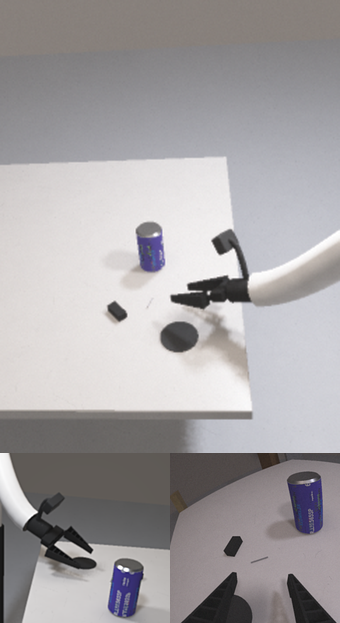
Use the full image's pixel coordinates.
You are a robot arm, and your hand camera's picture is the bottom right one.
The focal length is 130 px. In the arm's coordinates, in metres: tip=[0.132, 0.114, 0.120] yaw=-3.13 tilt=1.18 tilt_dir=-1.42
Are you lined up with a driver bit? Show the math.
Driver bit: pixel (259, 559)
Going straight down, the gripper lands at: (271, 593)
Offset right in the image ≈ -0.024 m
Offset up in the image ≈ 0.072 m
Image right, in the arm's axes = (cos(yaw), sin(yaw)) = (cos(-3.13), sin(-3.13)) = (-1.000, -0.012)
Image up, in the arm's axes = (-sin(yaw), cos(yaw)) = (0.012, -1.000)
Move = offset right × image right + offset up × image up = -0.024 × (-1.000, -0.012) + 0.072 × (0.012, -1.000) = (0.025, -0.072) m
New position = tip + move = (0.132, 0.114) + (0.025, -0.072) = (0.157, 0.042) m
Distance to move = √(0.025² + (-0.072)²) = 0.076 m
Lined up (within 0.02 m)? 0.076 ≥ 0.02, so no
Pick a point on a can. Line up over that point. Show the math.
Can: pixel (306, 501)
Going straight down, the gripper lands at: (271, 593)
Offset right in the image ≈ 0.088 m
Offset up in the image ≈ 0.117 m
Image right, in the arm's axes = (cos(yaw), sin(yaw)) = (cos(-3.13), sin(-3.13)) = (-1.000, -0.012)
Image up, in the arm's axes = (-sin(yaw), cos(yaw)) = (0.012, -1.000)
Move = offset right × image right + offset up × image up = 0.088 × (-1.000, -0.012) + 0.117 × (0.012, -1.000) = (-0.087, -0.118) m
New position = tip + move = (0.132, 0.114) + (-0.087, -0.118) = (0.045, -0.004) m
Distance to move = √((-0.087)² + (-0.118)²) = 0.147 m
Already lined up (within 0.02 m)? 0.147 ≥ 0.02, so no
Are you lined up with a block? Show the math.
Block: pixel (233, 546)
Going straight down, the gripper lands at: (271, 593)
Offset right in the image ≈ -0.083 m
Offset up in the image ≈ 0.109 m
Image right, in the arm's axes = (cos(yaw), sin(yaw)) = (cos(-3.13), sin(-3.13)) = (-1.000, -0.012)
Image up, in the arm's axes = (-sin(yaw), cos(yaw)) = (0.012, -1.000)
Move = offset right × image right + offset up × image up = -0.083 × (-1.000, -0.012) + 0.109 × (0.012, -1.000) = (0.084, -0.108) m
New position = tip + move = (0.132, 0.114) + (0.084, -0.108) = (0.216, 0.006) m
Distance to move = √(0.084² + (-0.108)²) = 0.137 m
Lined up (within 0.02 m)? 0.137 ≥ 0.02, so no
